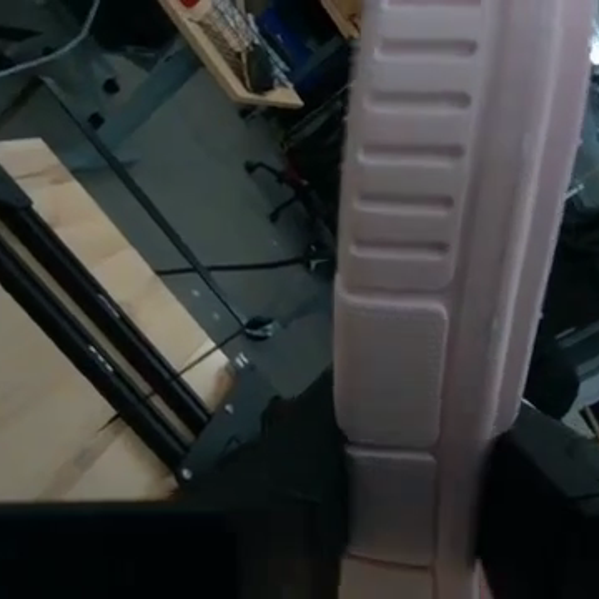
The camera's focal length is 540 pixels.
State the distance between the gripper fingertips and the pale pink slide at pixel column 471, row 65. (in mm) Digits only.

66

